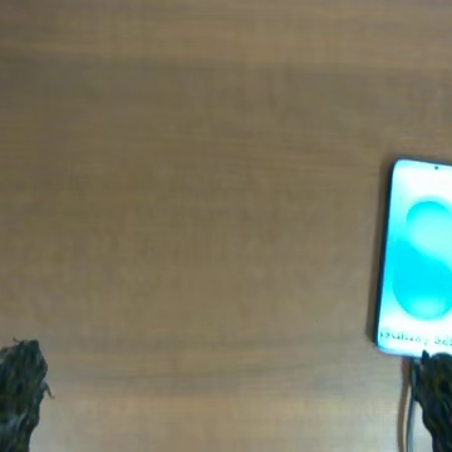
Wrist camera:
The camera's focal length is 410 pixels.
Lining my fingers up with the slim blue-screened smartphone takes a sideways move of 16.0 cm to the right.
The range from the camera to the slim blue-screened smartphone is 34.0 cm.
